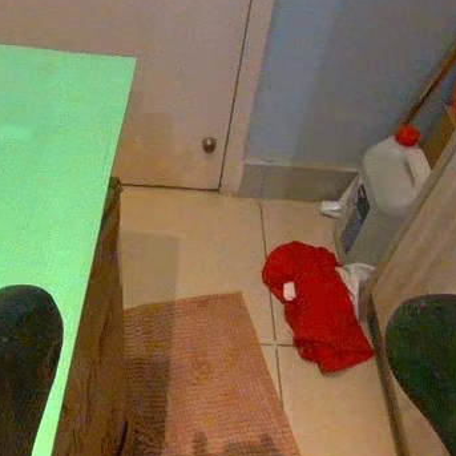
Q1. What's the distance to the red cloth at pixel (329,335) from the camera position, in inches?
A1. 35.9

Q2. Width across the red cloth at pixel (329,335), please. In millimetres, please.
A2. 119

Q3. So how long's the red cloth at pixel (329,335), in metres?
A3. 0.252

